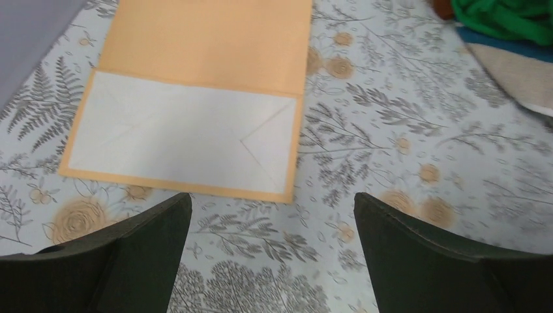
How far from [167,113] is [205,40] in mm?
92

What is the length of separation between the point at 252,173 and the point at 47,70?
230 millimetres

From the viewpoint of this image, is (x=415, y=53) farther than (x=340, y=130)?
Yes

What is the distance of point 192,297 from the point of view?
226 mm

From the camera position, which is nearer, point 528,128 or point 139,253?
point 139,253

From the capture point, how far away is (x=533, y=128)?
30.2cm

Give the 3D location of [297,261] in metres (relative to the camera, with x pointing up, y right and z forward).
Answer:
(-0.088, 0.016, 0.241)

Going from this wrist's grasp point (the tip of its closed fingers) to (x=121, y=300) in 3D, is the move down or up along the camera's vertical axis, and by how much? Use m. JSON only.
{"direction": "down", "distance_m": 0.023}

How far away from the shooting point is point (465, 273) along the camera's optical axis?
0.062 m

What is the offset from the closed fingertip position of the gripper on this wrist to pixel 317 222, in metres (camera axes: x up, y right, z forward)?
(-0.038, 0.038, 0.103)

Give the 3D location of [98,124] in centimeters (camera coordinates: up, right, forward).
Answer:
(3.3, -16.7, 26.0)

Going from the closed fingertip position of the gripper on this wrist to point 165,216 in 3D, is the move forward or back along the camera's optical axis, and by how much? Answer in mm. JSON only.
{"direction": "back", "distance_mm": 35}

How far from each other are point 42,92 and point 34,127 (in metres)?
0.037

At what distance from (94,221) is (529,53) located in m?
0.462

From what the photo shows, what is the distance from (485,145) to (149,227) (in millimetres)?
327

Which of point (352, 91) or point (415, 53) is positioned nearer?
point (352, 91)

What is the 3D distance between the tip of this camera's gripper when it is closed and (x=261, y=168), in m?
0.112

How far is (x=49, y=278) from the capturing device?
2.22 inches

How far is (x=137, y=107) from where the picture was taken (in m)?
0.268

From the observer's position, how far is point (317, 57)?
0.306 m

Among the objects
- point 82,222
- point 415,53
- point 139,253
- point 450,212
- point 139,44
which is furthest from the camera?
point 415,53

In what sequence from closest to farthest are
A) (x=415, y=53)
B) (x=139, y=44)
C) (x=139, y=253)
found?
1. (x=139, y=253)
2. (x=139, y=44)
3. (x=415, y=53)

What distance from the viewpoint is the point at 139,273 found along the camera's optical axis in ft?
0.306

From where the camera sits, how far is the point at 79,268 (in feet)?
0.212

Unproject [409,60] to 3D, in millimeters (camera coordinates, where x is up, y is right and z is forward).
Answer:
(112, 149, 316)

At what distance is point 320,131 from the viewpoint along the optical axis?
0.280m

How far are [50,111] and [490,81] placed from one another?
46.4 centimetres
